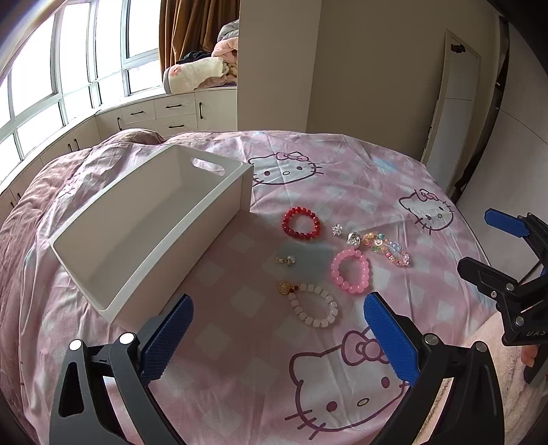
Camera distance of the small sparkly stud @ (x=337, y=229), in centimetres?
35.3 centimetres.
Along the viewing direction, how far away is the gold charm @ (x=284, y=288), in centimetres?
28.0 centimetres.
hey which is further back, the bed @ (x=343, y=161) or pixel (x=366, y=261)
The bed @ (x=343, y=161).
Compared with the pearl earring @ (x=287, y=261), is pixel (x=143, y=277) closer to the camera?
Yes.
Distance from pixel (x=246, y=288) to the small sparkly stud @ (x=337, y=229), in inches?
7.2 inches.
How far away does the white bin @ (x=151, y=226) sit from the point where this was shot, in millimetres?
330 millimetres.
